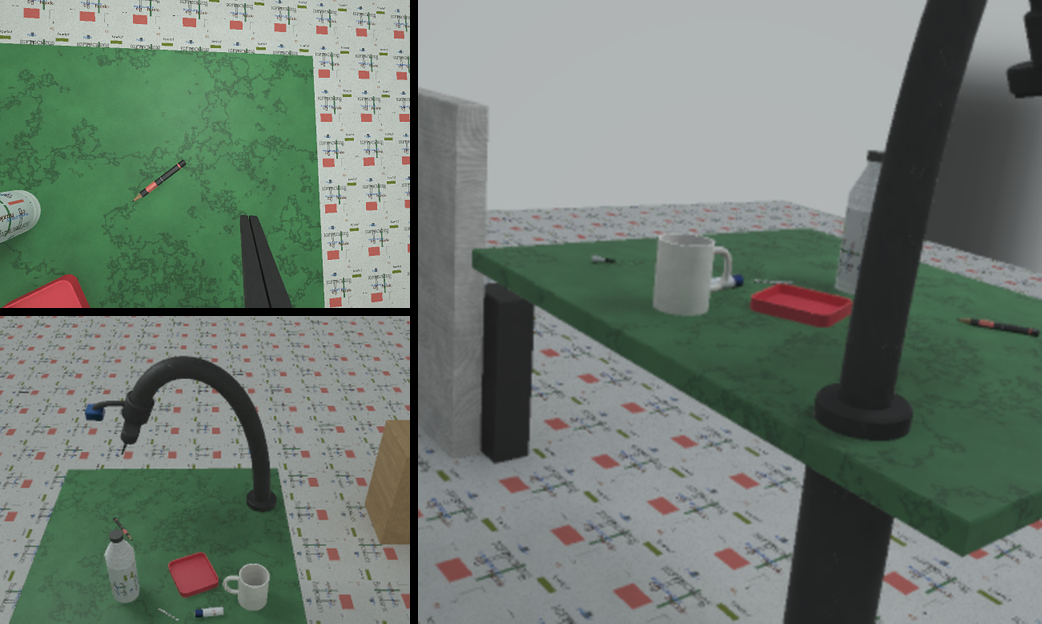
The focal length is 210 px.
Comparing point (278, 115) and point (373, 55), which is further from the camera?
point (373, 55)

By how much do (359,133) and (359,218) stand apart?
1.828ft

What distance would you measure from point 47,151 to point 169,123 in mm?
194

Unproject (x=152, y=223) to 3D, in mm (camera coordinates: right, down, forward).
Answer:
(-86, 113, 339)

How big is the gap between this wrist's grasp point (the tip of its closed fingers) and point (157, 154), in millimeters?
231

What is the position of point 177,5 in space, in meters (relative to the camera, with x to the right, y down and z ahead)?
(-0.162, -0.895, 1.248)

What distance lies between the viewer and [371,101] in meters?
1.386

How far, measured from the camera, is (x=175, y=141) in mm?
349

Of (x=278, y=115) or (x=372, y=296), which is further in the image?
(x=372, y=296)

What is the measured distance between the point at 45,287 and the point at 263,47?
145.2cm

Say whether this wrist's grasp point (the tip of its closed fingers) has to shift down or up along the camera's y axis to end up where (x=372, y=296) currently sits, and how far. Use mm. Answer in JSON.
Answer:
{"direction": "down", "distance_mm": 865}

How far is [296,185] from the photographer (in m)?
0.373

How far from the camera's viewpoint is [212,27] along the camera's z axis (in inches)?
49.97

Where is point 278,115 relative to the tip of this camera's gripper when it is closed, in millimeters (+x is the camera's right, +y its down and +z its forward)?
(102, -113, 229)

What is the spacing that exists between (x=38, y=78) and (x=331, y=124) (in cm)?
148.2

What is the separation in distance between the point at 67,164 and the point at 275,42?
4.568ft

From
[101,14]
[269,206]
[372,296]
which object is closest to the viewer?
[269,206]

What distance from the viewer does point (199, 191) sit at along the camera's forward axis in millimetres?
351

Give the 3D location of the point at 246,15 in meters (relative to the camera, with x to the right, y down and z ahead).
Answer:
(0.259, -0.867, 1.300)

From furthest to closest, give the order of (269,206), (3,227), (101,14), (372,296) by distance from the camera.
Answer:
(372,296), (101,14), (269,206), (3,227)

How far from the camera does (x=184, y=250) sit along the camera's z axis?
34.3cm

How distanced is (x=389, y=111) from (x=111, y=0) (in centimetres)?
189.2

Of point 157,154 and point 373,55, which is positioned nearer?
point 157,154

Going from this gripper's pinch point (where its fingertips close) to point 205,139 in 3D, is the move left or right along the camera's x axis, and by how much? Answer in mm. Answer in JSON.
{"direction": "left", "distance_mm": 30}

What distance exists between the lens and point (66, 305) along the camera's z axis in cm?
31.5

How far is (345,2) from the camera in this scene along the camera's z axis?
1.393 metres

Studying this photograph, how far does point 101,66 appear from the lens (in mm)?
339
